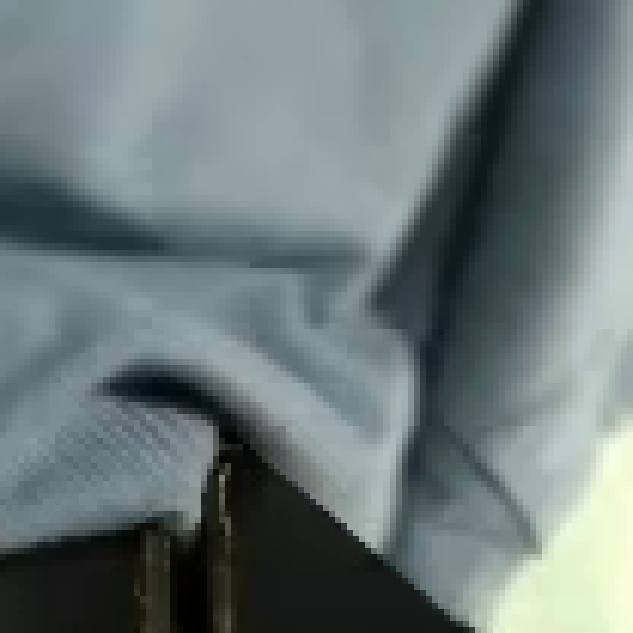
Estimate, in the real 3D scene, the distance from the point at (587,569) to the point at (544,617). Just about 0.7 inches.
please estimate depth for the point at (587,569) It's 13.6 inches away.
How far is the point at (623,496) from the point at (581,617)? The distance is about 1.3 inches.
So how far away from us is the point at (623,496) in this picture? It's 13.5 inches away.
